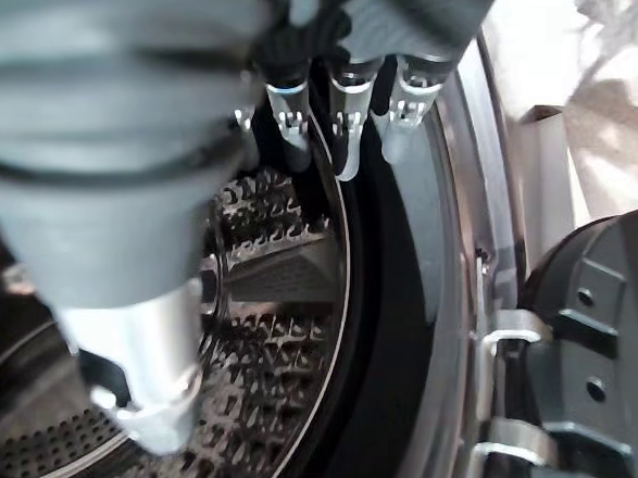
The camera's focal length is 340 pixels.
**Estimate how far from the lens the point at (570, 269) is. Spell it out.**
nine inches

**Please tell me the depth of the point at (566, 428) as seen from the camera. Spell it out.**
six inches

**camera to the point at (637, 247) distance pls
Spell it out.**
nine inches

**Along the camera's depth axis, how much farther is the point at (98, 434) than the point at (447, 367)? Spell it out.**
ten inches

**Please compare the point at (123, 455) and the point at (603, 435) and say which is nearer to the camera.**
the point at (603, 435)

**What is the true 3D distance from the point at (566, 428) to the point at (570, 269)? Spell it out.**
four inches

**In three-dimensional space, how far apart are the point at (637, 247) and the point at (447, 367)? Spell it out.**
seven inches

